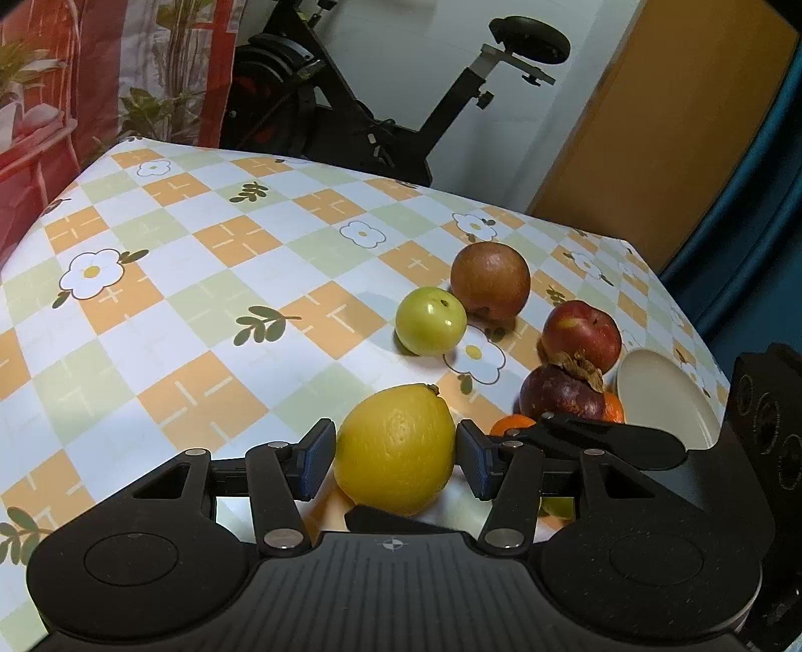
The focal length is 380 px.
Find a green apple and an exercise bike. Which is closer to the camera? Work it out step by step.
Green apple: pixel (430, 318), depth ≈ 22.8 cm
Exercise bike: pixel (274, 114), depth ≈ 91.2 cm
Comparison: 22.8 < 91.2
Closer: green apple
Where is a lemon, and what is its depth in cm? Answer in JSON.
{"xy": [394, 458], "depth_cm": 14.0}
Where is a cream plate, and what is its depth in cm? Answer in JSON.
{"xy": [655, 392], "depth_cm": 31.1}
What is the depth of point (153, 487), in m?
0.074
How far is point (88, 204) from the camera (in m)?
0.242
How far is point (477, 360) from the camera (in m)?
0.269
